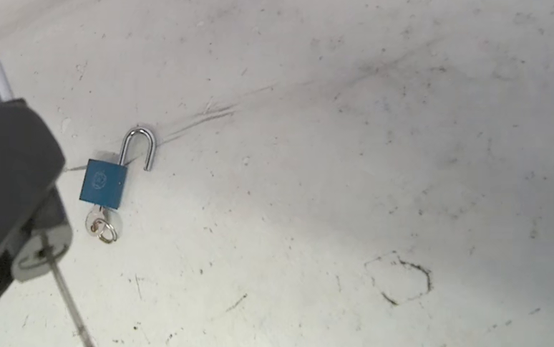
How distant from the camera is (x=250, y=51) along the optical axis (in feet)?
0.900

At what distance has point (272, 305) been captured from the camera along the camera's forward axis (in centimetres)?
24.9

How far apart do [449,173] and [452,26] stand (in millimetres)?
65

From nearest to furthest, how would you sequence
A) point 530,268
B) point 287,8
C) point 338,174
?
point 530,268 < point 338,174 < point 287,8

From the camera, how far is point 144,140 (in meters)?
0.279

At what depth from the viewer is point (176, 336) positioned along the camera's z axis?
0.254 metres

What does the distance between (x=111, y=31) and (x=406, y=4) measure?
0.555 feet

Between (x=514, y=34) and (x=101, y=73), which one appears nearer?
(x=514, y=34)

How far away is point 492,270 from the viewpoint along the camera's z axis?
0.236m

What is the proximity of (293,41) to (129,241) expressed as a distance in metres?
0.137

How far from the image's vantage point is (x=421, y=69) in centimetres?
25.5

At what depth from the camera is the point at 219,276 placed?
25.6cm

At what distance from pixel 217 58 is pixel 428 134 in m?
0.110

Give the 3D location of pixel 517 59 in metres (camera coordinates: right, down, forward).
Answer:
(0.096, -0.047, 0.248)

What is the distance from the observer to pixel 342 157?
255mm

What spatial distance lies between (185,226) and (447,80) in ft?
0.457

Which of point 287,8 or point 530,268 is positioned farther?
point 287,8

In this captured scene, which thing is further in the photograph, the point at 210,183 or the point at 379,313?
the point at 210,183

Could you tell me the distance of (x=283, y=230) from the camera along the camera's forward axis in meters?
0.254

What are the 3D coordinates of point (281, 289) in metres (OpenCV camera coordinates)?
(-0.001, 0.051, 0.249)

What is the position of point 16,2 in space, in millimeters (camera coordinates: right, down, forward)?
(-194, -122, 323)

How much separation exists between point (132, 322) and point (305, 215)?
0.107 meters

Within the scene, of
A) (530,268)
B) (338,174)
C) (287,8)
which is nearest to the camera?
(530,268)
